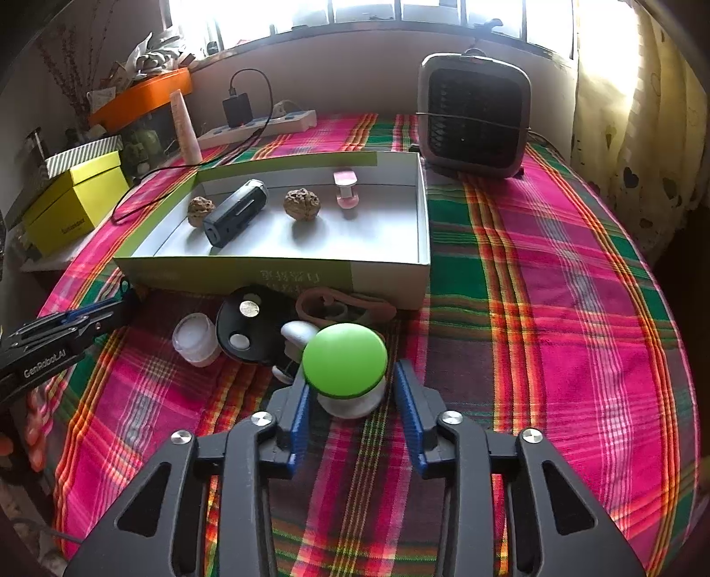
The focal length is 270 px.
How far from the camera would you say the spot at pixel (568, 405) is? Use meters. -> 0.103
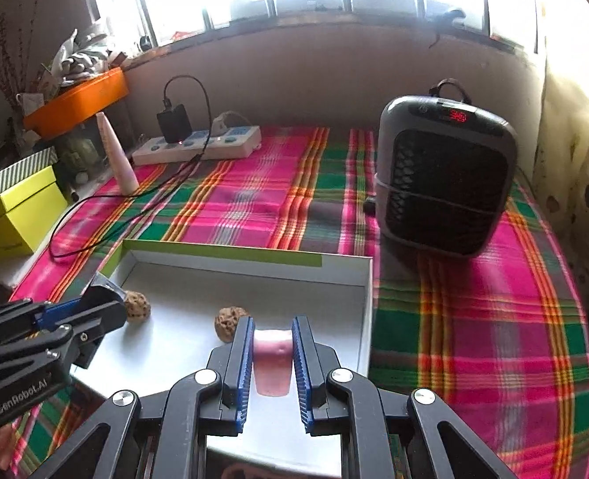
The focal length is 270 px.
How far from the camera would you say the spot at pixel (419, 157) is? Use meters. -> 0.181
